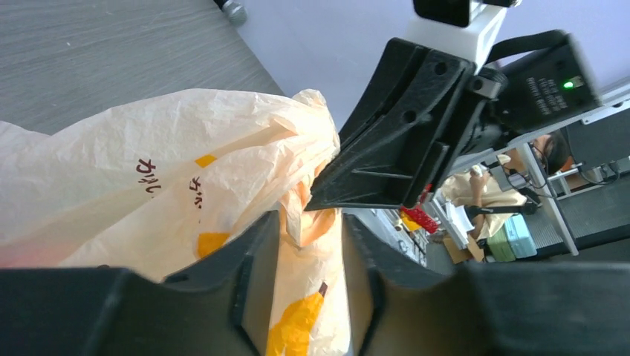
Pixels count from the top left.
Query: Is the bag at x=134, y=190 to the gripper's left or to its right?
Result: Left
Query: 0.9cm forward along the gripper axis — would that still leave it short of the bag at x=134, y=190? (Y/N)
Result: Y
